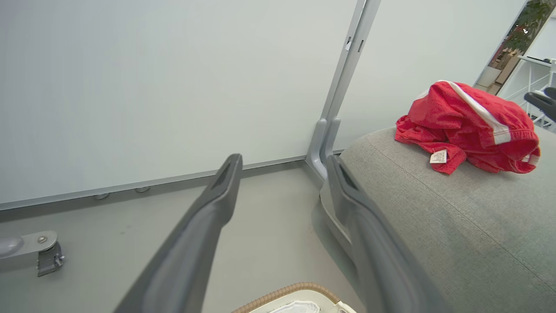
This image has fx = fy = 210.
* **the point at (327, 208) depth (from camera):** 0.561 meters
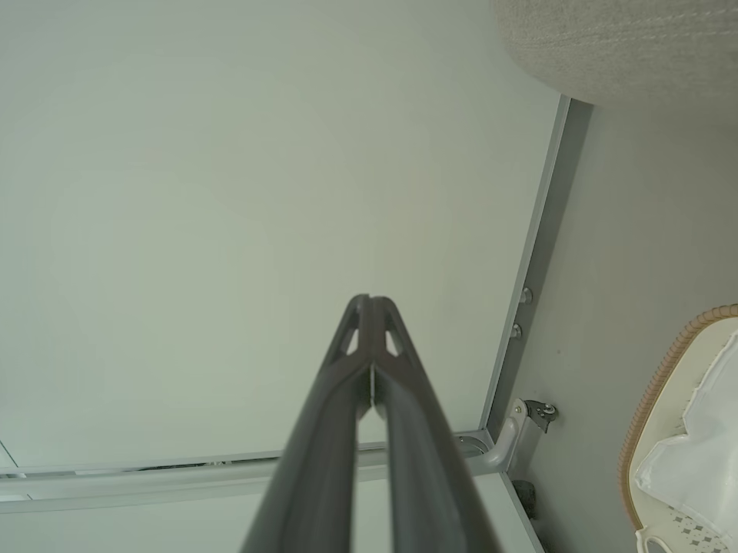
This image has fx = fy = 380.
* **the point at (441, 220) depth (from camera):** 0.720 meters
